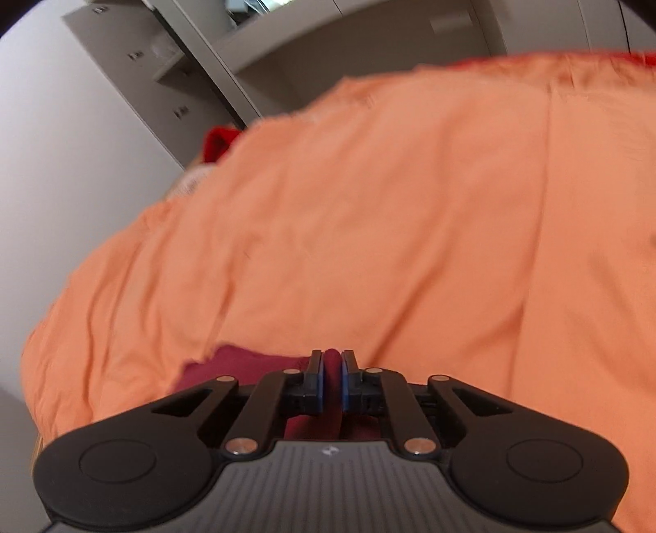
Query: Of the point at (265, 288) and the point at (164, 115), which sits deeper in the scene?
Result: point at (164, 115)
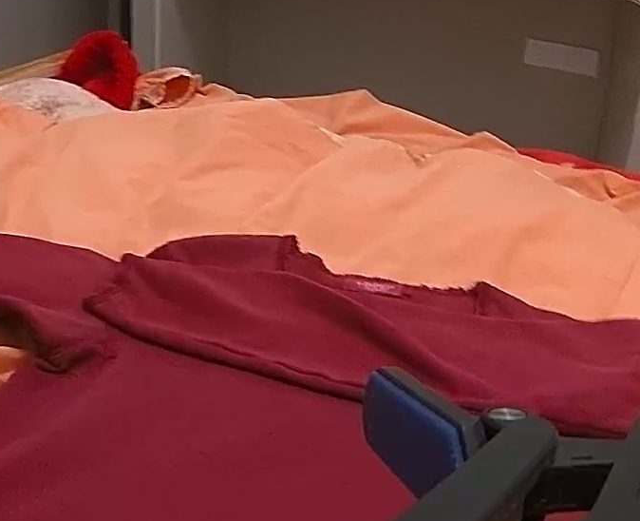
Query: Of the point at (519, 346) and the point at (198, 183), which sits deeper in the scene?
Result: point at (198, 183)
